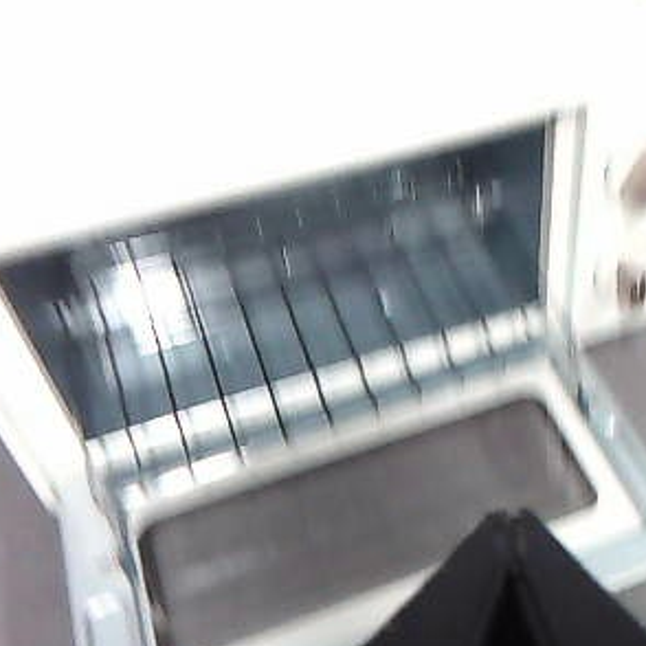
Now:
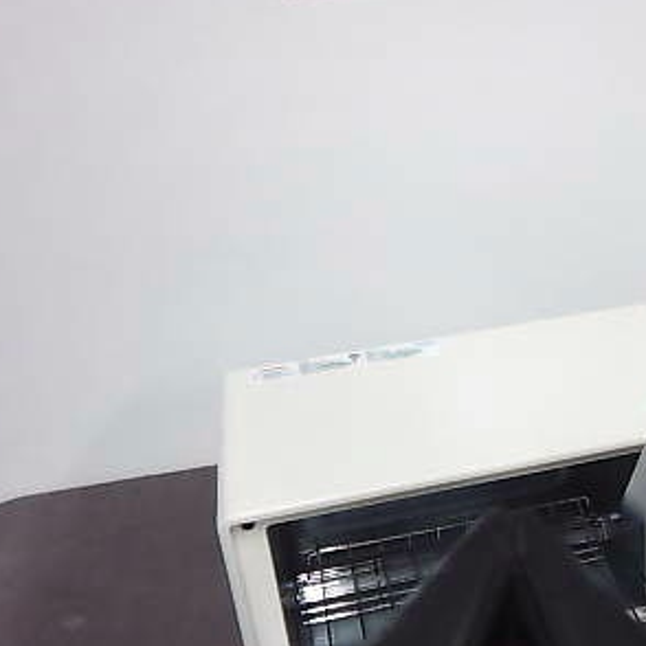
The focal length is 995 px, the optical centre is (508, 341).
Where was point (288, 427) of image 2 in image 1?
[1, 98]
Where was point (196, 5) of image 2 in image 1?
out of view
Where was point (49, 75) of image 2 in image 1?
out of view
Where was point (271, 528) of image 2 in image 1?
out of view
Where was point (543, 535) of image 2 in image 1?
on the gripper
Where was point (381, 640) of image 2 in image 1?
on the gripper
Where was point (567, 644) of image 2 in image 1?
on the gripper
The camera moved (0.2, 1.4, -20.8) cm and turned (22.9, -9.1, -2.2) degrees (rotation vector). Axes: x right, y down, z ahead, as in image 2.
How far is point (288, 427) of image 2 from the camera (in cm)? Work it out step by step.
Match in image 1: (1, 98)
Lens distortion: small
Without the rotation = (1, 98) rotated by (-22.9, 9.1, 2.2) degrees = (196, 490)
Shift in x = 196 - 288 = -92 px
Pixels from centre = 196 - 508 = -312 px
Depth = (focal length · move right - pixels from centre · move ahead) / shift = (995 · 0.2 - (-312) · (-20.8)) / (-92) = (199 - 6489.6) / (-92) = -6290.6 / (-92) = 68.4 cm
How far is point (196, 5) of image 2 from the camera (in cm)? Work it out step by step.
Match in image 1: out of view, so can't triangulate
Estimated depth ≈ 85.2 cm
